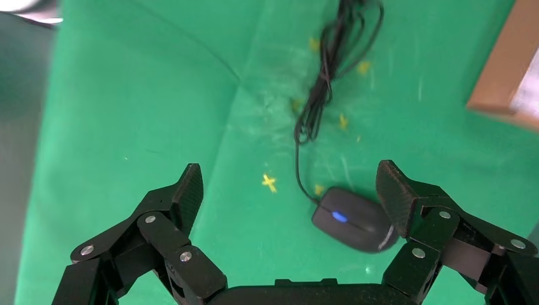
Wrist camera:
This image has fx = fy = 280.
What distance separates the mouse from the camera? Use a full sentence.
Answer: The distance between the lens and the mouse is 11 inches.
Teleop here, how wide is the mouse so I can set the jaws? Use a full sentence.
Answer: The breadth of the mouse is about 2 inches.
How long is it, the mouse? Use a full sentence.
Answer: The estimated length of the mouse is 4 inches.
